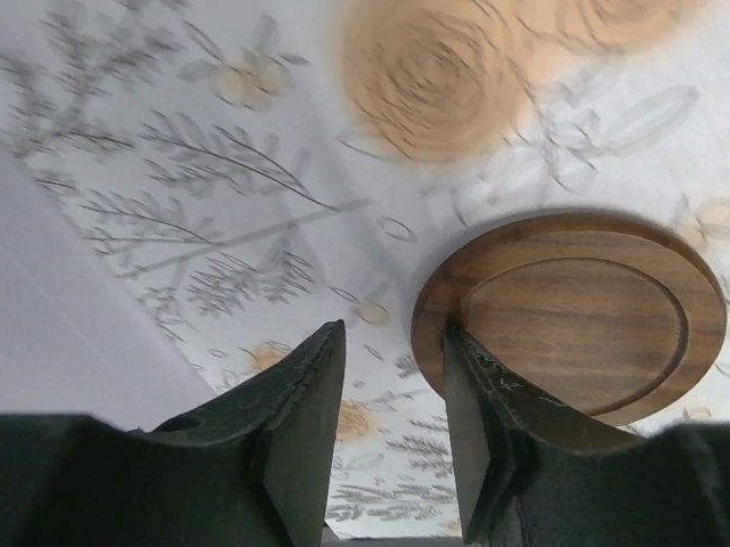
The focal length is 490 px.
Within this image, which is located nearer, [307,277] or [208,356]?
[307,277]

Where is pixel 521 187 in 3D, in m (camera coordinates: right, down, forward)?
(0.039, -0.022, 0.120)

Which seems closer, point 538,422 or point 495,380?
point 538,422

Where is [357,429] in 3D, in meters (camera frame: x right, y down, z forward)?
(-0.003, 0.064, 0.201)

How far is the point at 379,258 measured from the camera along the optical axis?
14.3 centimetres

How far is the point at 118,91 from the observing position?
12.5 centimetres

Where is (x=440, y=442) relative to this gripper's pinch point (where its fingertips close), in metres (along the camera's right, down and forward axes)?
(0.022, 0.049, 0.048)

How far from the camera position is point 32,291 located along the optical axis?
181 mm

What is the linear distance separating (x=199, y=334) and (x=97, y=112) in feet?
0.265

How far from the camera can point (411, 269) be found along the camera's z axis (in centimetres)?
14.3

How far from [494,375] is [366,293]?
0.061 meters

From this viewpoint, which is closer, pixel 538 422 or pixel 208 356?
pixel 538 422

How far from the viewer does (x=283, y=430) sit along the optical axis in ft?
0.249

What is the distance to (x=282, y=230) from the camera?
14.3 cm

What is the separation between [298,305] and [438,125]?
2.98 inches

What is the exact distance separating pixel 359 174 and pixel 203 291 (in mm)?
71

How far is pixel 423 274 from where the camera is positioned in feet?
0.471

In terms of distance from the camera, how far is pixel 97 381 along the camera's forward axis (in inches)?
8.33

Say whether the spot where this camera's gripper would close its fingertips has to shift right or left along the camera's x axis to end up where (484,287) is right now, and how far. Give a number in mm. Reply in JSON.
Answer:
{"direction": "right", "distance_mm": 25}

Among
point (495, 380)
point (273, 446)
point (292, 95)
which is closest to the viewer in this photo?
point (273, 446)

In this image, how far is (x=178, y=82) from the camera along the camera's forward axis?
12.0 centimetres

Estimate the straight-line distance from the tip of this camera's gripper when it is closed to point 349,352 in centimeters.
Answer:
2.8

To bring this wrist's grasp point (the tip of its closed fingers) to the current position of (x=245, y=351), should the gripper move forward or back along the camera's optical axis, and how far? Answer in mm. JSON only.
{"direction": "forward", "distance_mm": 32}

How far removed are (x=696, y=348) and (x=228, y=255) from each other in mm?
140

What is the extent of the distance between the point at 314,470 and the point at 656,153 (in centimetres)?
10.4

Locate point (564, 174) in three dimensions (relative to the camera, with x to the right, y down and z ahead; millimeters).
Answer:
(49, -24, 116)

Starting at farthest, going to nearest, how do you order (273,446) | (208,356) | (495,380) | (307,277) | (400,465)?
(400,465) > (208,356) > (307,277) > (495,380) > (273,446)
